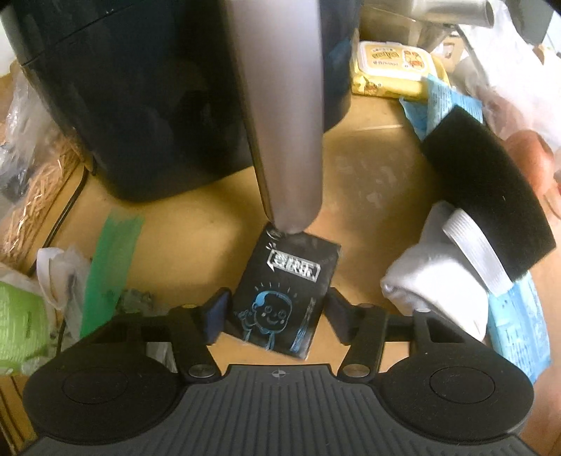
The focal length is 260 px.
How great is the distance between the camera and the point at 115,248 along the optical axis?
154mm

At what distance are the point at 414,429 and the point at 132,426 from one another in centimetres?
5.9

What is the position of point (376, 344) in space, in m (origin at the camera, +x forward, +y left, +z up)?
(0.068, -0.029, -0.033)

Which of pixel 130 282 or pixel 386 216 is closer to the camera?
pixel 130 282

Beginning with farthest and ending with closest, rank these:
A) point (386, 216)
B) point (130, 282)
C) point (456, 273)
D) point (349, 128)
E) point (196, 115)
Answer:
point (349, 128) → point (386, 216) → point (130, 282) → point (196, 115) → point (456, 273)

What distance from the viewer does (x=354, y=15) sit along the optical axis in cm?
14.3

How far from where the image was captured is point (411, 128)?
0.223 meters

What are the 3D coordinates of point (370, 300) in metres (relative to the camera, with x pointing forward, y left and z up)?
(0.162, -0.061, -0.045)

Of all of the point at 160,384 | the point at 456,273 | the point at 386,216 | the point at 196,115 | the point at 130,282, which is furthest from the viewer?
the point at 386,216

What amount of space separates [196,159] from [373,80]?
20.2 cm

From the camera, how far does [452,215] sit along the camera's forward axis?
12.1 centimetres

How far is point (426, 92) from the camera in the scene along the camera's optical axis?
21.6 centimetres

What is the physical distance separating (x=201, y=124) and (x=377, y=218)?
0.462ft

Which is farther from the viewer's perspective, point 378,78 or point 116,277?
point 378,78

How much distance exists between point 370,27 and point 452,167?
0.252 metres

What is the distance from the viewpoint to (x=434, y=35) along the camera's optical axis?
21.7 cm

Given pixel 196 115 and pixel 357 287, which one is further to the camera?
pixel 357 287

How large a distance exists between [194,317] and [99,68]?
13.3 cm

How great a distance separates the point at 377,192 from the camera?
0.197 metres

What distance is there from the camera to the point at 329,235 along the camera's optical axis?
0.600 feet

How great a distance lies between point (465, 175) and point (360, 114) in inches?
6.06

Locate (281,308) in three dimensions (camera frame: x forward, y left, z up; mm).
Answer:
(123, -2, -37)

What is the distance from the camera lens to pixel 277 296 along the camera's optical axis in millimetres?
125
